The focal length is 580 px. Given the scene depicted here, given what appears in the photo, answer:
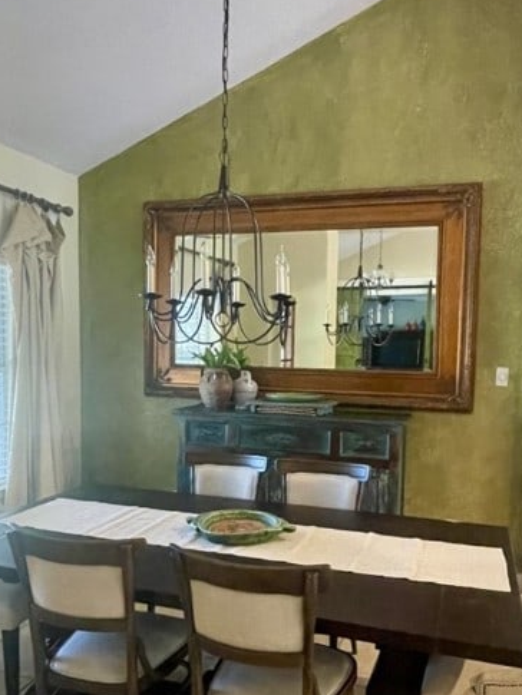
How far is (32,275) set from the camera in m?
3.76

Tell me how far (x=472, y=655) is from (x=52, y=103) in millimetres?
3516

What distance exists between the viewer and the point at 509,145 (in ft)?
11.1

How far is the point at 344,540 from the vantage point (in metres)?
2.08

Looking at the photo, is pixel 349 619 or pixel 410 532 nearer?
pixel 349 619

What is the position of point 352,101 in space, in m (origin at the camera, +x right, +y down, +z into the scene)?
(0.59, -1.54, 3.73)

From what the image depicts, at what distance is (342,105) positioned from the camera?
3751 millimetres

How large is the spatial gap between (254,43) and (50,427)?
2717 millimetres

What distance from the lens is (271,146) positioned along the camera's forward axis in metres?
3.92

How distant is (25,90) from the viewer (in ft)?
11.0

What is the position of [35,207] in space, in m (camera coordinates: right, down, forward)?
(-1.40, -0.86, 3.80)

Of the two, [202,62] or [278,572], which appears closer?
[278,572]

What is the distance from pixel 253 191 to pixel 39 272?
148 centimetres

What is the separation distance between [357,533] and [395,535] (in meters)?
0.14

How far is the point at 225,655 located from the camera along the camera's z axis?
1498 mm

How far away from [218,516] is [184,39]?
8.81ft

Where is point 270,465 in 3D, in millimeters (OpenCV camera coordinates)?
(57, 665, 3185)

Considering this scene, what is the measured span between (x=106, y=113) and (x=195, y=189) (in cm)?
71

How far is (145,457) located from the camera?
427 cm

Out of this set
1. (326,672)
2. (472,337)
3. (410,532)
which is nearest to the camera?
(326,672)

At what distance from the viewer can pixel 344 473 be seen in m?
2.60

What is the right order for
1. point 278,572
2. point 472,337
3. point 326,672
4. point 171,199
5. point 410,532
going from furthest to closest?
1. point 171,199
2. point 472,337
3. point 410,532
4. point 326,672
5. point 278,572

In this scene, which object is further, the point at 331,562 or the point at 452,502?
the point at 452,502
